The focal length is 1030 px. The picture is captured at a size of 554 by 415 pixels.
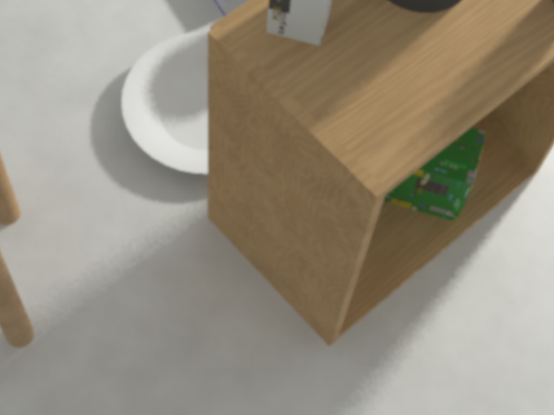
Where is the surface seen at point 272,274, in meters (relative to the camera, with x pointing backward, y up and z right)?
(-1.074, -0.070, -0.005)

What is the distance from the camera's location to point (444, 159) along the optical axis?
107.2 cm

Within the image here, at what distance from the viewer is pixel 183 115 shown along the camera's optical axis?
1184 millimetres

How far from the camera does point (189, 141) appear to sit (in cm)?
116.9

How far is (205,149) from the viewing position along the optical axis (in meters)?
1.166

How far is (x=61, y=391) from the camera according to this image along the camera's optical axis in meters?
1.029

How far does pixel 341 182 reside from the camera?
2.658 ft

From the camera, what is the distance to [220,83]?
0.879m

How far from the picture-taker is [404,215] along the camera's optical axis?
113.4 cm

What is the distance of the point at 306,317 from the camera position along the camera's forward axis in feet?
3.514

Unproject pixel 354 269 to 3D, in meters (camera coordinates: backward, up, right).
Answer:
(-0.894, -0.054, 0.067)

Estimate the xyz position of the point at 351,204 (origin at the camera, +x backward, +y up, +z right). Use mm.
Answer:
(-820, 2, 59)
